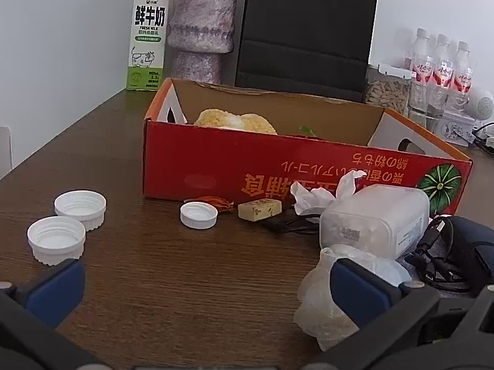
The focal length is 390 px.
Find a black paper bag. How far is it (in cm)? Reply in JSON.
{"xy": [309, 6], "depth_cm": 68.0}
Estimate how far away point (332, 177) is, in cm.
32.8
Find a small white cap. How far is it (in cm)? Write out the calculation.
Pixel: (198, 216)
Edges: (180, 215), (217, 215)
Apparent size = 217 - 180 = 37 px
Real size ≈ 3.0 cm
Depth = focal length * real size / apparent size = 390 * 3.0 / 37 = 31.6 cm
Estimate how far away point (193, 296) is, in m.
0.230
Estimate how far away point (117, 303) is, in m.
0.216
